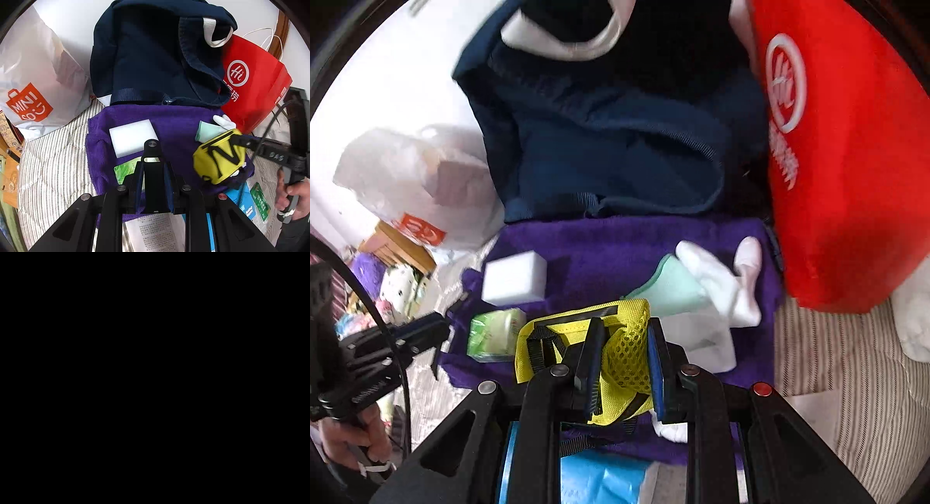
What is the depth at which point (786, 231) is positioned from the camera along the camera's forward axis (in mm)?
168

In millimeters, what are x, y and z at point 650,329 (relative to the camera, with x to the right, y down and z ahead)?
(12, 31, 110)

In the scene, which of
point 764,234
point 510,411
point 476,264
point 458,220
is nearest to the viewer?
point 510,411

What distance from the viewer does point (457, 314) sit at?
9.51 inches

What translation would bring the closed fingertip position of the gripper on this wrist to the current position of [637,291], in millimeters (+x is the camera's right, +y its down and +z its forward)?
(10, -11, 92)

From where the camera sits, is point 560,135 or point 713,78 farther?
point 560,135

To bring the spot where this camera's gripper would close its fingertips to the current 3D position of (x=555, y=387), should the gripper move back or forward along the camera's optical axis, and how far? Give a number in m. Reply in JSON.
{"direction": "back", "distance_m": 0.061}

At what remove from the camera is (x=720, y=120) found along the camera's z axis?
0.179 metres

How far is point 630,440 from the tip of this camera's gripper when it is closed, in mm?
87

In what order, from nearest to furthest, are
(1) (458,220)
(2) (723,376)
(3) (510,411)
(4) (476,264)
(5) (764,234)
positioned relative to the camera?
1. (3) (510,411)
2. (2) (723,376)
3. (5) (764,234)
4. (1) (458,220)
5. (4) (476,264)

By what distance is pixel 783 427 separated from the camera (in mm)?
48

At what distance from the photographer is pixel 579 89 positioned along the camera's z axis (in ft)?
0.546

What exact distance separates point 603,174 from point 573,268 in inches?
4.71

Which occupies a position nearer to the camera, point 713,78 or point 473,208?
point 713,78

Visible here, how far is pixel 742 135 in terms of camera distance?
0.185m

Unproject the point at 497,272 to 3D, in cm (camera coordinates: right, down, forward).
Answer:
(-15.6, 1.0, 26.1)

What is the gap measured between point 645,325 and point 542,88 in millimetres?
205

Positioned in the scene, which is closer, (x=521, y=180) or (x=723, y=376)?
(x=723, y=376)

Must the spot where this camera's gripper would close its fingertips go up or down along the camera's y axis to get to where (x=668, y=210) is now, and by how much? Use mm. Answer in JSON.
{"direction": "up", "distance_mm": 81}

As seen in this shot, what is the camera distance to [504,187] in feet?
1.057

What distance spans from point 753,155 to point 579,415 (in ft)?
0.829

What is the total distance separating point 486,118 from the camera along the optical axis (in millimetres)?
254

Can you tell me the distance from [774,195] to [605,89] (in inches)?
7.51

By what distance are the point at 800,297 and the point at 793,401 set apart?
8.7 cm

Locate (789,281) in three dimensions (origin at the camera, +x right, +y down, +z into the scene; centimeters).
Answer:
(14.1, 1.5, 16.9)

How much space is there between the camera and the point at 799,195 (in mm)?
136

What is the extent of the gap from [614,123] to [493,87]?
20.4cm
